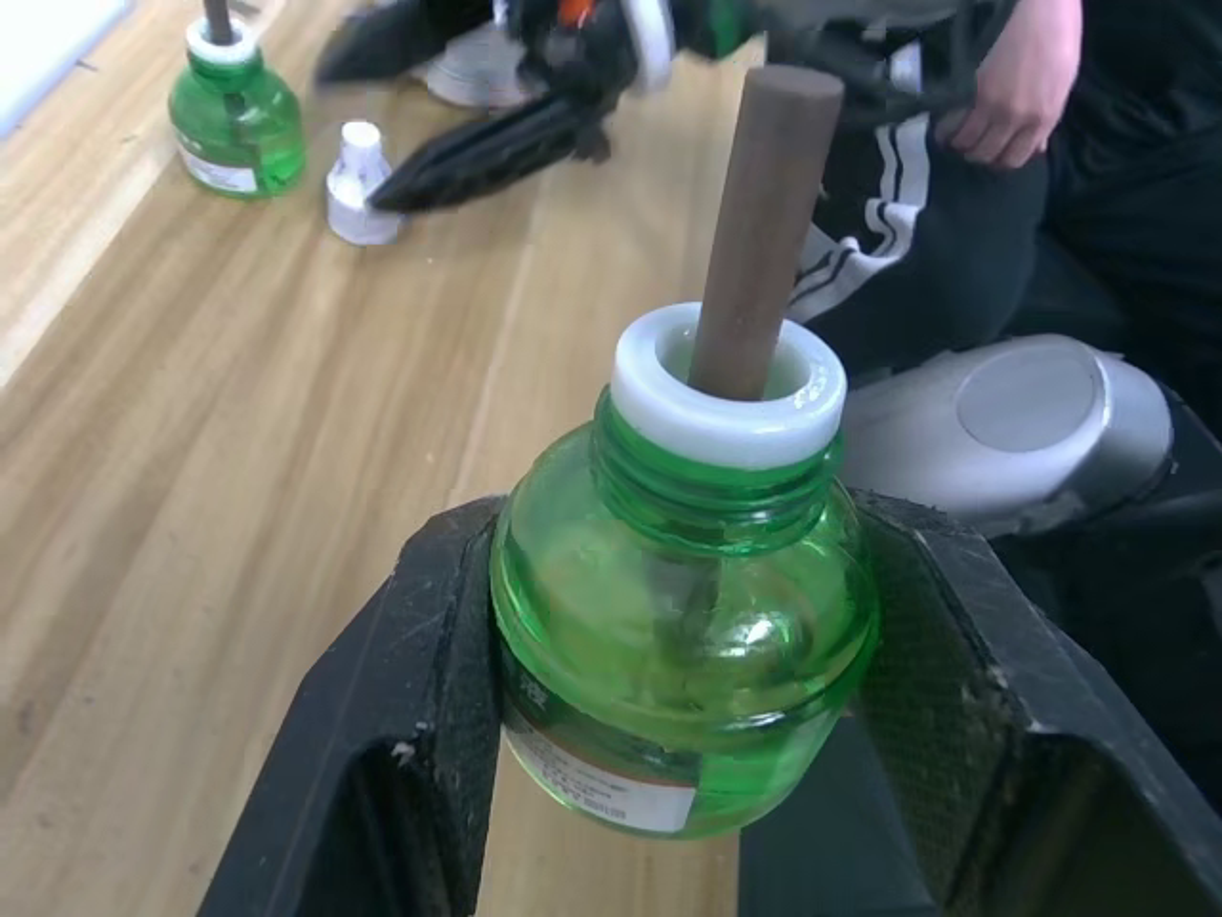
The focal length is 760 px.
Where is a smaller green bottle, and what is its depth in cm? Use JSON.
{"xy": [235, 115], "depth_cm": 25.6}
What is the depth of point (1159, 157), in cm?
84.5
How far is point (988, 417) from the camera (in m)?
0.33
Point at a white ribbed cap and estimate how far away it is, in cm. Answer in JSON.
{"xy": [778, 430], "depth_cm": 6.3}
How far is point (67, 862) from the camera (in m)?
0.18
